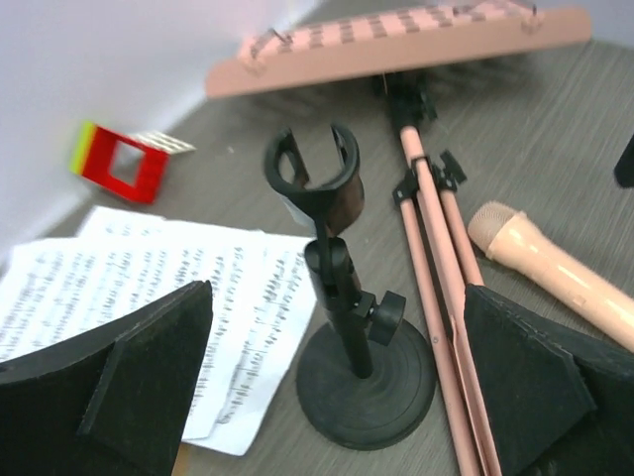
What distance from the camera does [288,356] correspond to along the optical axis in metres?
0.37

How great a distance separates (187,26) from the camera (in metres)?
0.57

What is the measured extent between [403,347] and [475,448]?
0.284ft

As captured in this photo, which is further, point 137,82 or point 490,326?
point 137,82

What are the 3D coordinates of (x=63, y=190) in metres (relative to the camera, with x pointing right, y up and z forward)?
(-0.310, 0.058, 0.544)

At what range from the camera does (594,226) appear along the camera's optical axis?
1.258ft

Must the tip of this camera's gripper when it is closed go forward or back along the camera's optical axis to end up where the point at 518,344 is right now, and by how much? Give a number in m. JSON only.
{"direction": "back", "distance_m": 0.048}

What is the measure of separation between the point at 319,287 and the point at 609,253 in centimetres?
30.2

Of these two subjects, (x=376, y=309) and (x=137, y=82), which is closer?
(x=376, y=309)

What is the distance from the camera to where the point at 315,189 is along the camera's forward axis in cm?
17.9

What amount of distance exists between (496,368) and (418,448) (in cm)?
22.9

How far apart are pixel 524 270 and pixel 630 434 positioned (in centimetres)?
31.5

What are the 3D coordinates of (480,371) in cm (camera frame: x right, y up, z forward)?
(5.1, -4.2, 13.0)

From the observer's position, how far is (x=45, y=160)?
1.689 ft

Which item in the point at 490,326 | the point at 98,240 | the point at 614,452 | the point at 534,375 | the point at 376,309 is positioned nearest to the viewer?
the point at 614,452

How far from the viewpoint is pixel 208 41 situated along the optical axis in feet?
2.00

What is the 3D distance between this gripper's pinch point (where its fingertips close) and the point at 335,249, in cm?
5.3

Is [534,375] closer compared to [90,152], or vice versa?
[534,375]

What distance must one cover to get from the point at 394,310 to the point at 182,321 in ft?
0.42

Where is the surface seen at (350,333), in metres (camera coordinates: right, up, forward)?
(0.020, -0.057, 0.254)

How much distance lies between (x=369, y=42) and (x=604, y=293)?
0.32 m

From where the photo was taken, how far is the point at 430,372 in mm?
326

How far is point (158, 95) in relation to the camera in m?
0.59

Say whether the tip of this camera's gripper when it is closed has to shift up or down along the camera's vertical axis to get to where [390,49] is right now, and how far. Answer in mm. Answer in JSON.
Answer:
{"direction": "up", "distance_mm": 212}

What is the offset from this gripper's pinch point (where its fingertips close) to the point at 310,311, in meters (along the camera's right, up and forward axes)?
(-0.013, -0.049, 0.243)

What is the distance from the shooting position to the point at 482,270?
1.250 feet

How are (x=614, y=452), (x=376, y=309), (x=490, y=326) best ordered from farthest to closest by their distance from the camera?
1. (x=376, y=309)
2. (x=490, y=326)
3. (x=614, y=452)
